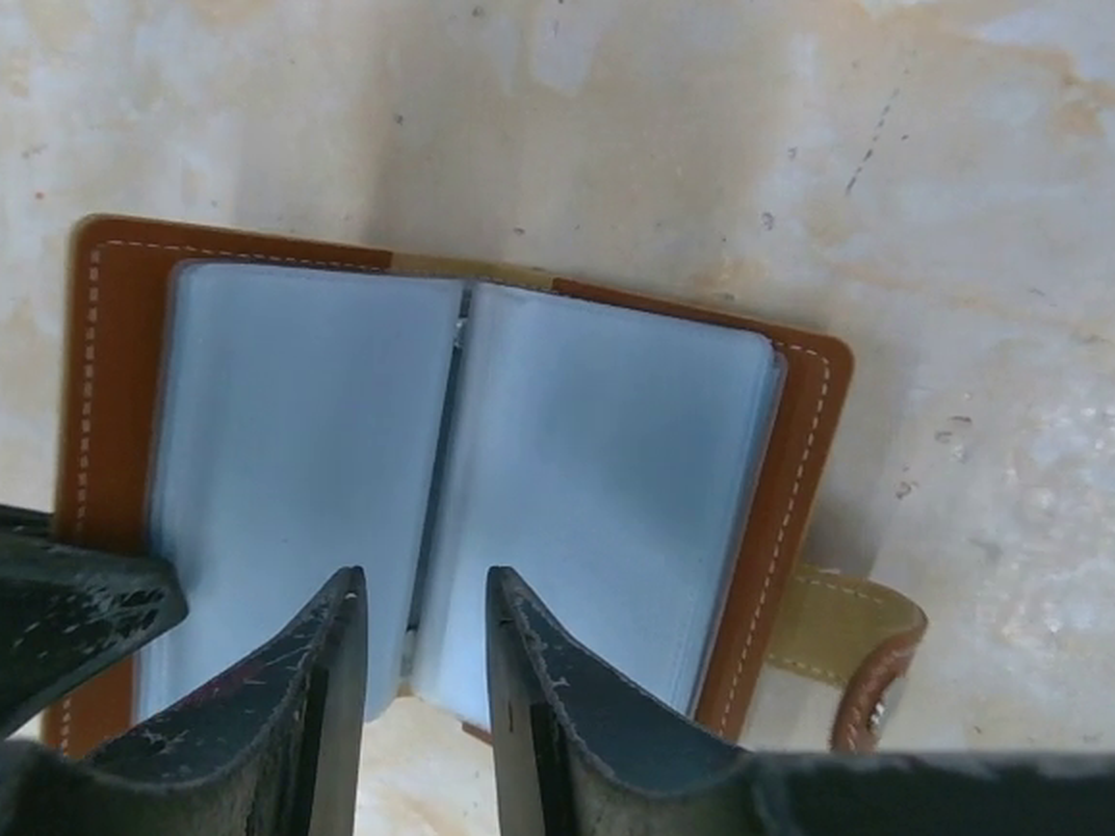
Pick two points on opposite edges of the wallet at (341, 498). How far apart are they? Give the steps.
Physical size ~ 12.8 cm
Endpoints: (58, 483), (806, 524)
Size in pixels = sqrt((806 - 58)**2 + (524 - 483)**2) = 749 px
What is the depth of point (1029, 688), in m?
0.151
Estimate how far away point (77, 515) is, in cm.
13.6
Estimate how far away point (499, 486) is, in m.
0.166
